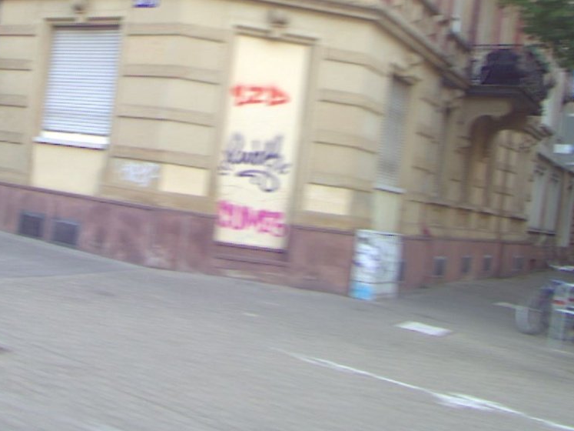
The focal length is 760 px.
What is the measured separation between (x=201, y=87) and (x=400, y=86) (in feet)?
15.3

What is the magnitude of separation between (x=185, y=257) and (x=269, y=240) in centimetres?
150

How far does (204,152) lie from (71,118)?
2.63m

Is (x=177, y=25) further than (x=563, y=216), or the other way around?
(x=563, y=216)

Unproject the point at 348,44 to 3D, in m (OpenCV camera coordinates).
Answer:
(0.94, -2.60, 12.34)

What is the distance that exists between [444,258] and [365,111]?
242 inches

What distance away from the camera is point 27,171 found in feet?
41.7

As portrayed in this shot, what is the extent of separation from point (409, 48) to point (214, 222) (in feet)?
16.4

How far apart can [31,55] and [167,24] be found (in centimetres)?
288

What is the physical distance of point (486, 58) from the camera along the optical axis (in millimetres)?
18587

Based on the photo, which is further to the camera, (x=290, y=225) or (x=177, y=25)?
(x=290, y=225)

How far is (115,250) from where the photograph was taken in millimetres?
11541

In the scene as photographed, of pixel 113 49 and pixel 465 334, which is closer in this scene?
pixel 465 334

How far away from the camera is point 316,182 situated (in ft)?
40.3

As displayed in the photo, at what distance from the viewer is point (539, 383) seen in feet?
27.8

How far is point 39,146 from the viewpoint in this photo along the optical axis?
12.7 meters

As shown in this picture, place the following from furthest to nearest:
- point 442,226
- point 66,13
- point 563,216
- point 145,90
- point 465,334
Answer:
point 563,216 > point 442,226 > point 66,13 > point 145,90 > point 465,334

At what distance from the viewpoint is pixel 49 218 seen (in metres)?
12.2

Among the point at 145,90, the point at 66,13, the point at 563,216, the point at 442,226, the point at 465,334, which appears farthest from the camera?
the point at 563,216

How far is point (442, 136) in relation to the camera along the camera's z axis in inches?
715

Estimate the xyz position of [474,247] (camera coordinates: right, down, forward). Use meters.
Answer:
(4.55, 0.76, 20.35)

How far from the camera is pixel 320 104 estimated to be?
12241mm

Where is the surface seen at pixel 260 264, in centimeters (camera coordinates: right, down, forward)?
(-41, 72, 1185)
